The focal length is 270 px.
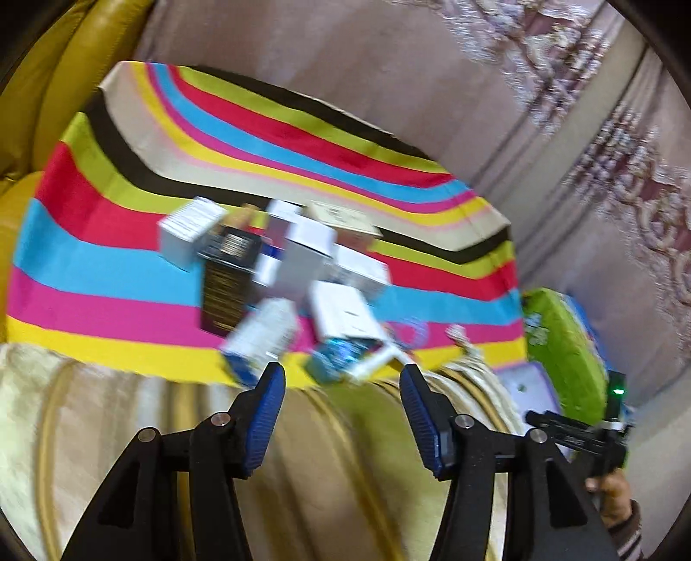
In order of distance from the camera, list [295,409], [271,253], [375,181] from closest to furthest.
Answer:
1. [295,409]
2. [271,253]
3. [375,181]

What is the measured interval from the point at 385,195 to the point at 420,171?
180mm

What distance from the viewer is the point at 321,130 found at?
1.769ft

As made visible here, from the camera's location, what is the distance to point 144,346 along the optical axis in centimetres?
16.2

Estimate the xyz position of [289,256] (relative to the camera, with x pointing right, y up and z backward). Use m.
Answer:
(-0.038, 0.031, -0.196)

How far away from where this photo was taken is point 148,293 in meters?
0.190

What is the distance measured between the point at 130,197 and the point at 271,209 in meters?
0.184

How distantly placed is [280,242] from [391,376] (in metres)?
0.187

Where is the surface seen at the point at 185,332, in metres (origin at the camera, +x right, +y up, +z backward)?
(-0.125, -0.027, -0.189)

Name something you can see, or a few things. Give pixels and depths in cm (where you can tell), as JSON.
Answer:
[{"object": "yellow sofa", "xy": [52, 86]}, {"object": "black box", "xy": [225, 281], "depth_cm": 16.1}, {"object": "blue-and-white box", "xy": [255, 341], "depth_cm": 18.0}, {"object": "striped cloth", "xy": [130, 268], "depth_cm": 19.1}]

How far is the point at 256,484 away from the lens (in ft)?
0.321

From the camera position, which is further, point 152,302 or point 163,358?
point 152,302

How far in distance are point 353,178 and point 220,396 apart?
0.580m

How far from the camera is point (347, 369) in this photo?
8.19 inches

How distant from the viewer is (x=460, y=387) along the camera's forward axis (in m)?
0.222

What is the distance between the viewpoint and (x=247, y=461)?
0.063 m

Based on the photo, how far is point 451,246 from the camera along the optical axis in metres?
0.599

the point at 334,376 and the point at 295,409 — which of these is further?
the point at 334,376
